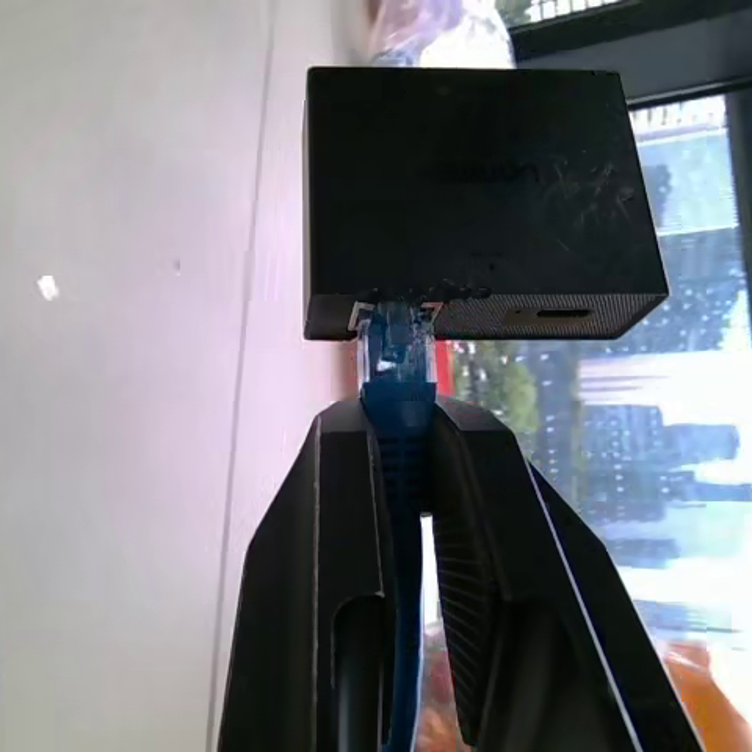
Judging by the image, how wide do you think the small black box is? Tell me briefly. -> It's about 0.055 m across.
